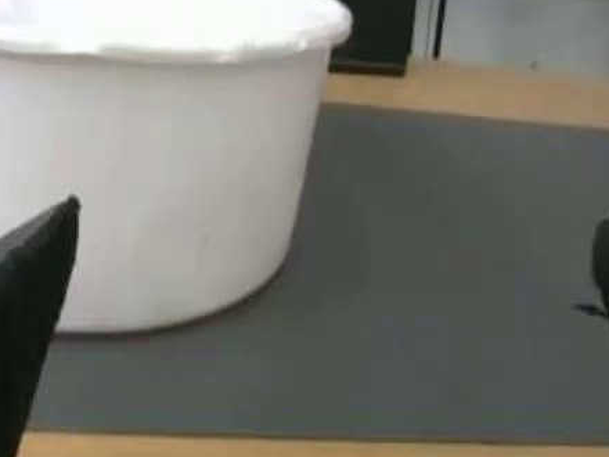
Please report the distance between the lens and the white bowl at (90, 128).
229 millimetres
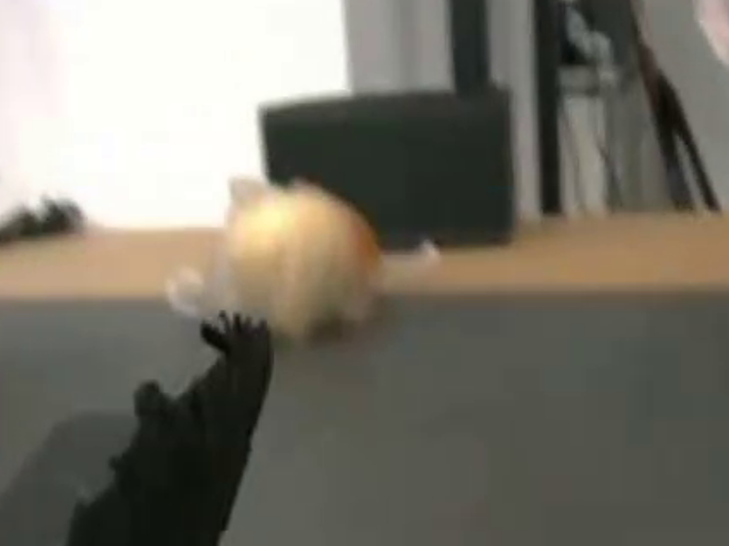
Please report the distance between the lens and the spot at (71, 545).
86 millimetres
